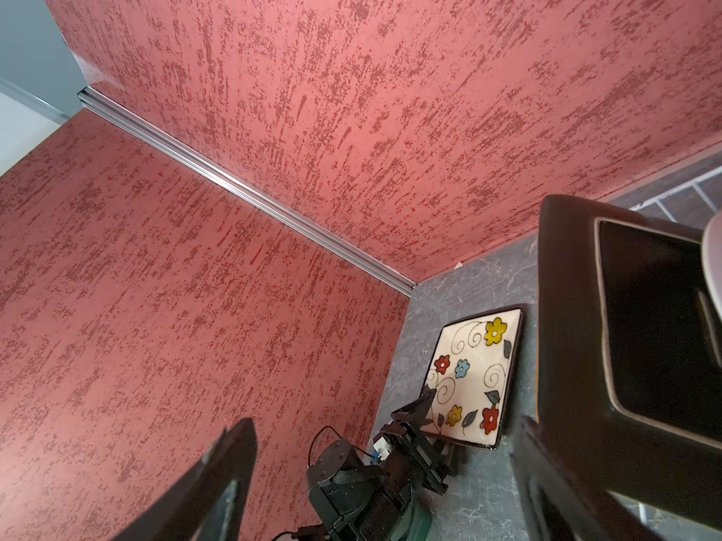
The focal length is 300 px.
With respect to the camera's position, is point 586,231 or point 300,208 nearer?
point 586,231

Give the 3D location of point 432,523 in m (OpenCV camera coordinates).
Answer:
(0.113, 0.363, 0.469)

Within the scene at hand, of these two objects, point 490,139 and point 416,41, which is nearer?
point 416,41

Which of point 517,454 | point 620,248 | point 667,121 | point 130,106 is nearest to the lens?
point 517,454

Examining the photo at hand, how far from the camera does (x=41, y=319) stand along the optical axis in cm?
63.2

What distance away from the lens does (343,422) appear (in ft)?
2.615

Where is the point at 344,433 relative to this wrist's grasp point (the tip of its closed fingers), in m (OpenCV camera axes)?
(-0.043, 0.341, 0.695)

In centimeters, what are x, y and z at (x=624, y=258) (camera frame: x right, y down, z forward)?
(18.7, -0.8, 20.3)

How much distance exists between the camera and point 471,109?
0.426 m

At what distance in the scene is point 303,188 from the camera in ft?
2.483

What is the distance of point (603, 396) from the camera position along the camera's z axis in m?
0.163

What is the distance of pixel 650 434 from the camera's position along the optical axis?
0.154 metres

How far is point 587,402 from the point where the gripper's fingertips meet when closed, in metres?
0.143

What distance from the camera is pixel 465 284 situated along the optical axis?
676 mm

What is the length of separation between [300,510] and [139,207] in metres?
0.753

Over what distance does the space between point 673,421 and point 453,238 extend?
1.857ft

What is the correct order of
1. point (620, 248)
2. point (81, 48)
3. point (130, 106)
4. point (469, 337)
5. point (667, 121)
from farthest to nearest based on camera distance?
point (130, 106)
point (81, 48)
point (469, 337)
point (667, 121)
point (620, 248)

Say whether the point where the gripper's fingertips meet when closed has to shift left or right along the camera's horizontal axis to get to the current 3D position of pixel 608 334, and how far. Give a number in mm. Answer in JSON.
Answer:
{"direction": "right", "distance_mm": 147}

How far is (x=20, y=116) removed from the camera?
71.1 cm

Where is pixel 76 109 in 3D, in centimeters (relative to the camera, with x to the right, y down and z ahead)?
(-66.5, -35.6, 75.1)

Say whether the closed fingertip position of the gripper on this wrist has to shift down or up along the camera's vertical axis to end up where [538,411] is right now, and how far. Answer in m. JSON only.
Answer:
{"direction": "down", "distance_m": 0.029}

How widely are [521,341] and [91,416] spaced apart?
2.619 feet

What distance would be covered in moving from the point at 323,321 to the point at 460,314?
0.376m

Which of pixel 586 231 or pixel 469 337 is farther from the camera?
pixel 469 337

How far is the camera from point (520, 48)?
13.49 inches

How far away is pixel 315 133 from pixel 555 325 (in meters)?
0.525

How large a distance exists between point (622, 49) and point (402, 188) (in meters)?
0.373
